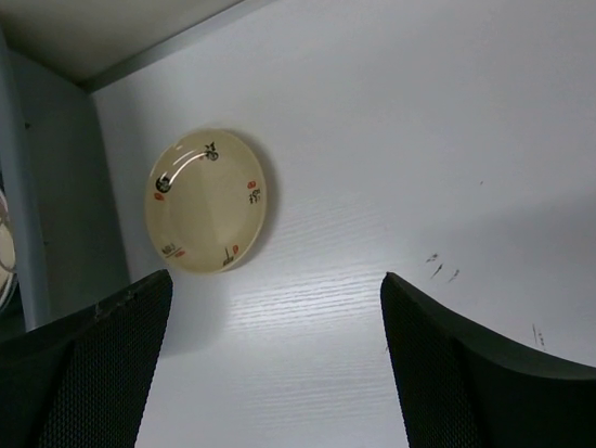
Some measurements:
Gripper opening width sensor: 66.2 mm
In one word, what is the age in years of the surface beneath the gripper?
Indeterminable
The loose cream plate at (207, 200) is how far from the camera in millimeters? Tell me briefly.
450 millimeters or so.
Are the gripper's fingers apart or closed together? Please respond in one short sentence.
The gripper's fingers are apart.
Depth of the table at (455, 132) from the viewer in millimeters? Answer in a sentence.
It's 361 millimeters away.
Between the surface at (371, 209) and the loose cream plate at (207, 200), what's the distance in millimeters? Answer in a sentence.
It comes to 174 millimeters.
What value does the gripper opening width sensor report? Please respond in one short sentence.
The gripper opening width sensor reports 66.2 mm.
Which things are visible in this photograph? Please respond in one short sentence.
A cream plate with floral decorations, a white surface, part of a grey container at the left and two black gripper fingers are visible.
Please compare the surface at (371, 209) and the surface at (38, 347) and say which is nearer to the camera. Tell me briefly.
Should be the surface at (38, 347).
